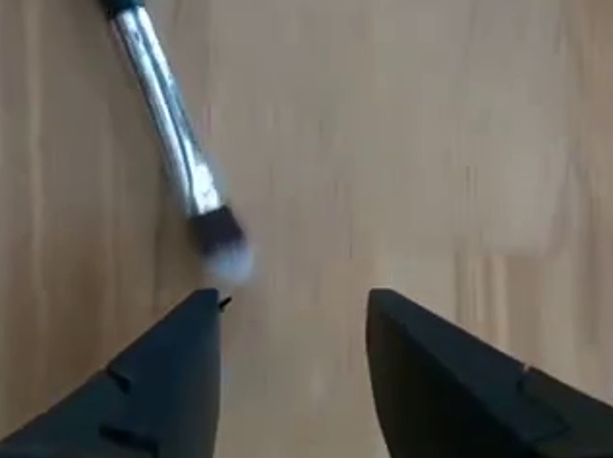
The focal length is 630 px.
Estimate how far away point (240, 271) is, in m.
0.122
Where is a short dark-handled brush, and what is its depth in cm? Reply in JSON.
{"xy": [221, 240], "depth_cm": 12.2}
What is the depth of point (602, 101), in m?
0.138
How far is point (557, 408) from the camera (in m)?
0.066
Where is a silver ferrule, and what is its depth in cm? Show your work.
Location: (190, 172)
Edges: (123, 11), (207, 211)
Size in the image = √((207 − 123)² + (211 − 11)²) = 217 px
True size ≈ 4.2 cm
Depth = focal length × true size / size in the image = 630 × 4.2 / 217 = 12.2 cm
